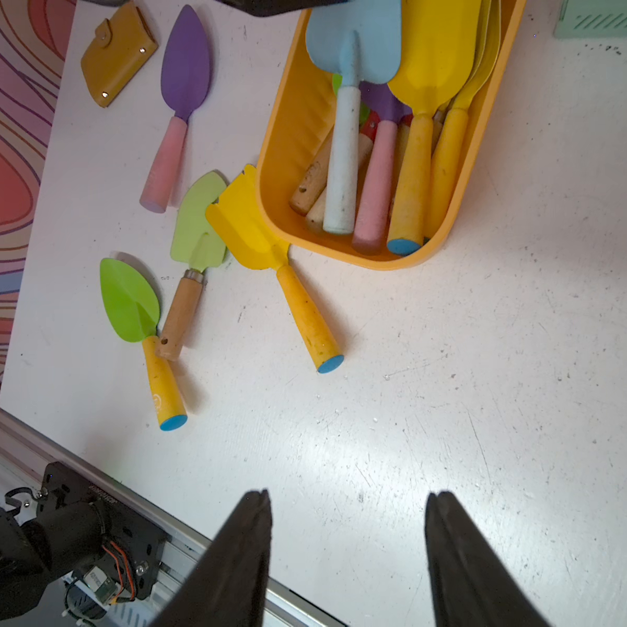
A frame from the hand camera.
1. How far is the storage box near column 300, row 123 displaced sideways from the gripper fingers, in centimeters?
Left 5.1 cm
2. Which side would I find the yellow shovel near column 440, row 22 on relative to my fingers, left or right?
Right
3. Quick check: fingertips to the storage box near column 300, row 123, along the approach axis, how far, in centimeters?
~28.6 cm
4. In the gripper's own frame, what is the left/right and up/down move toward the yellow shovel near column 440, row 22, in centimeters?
Right 6.4 cm, up 15.5 cm
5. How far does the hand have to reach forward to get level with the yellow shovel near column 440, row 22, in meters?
~0.278 m
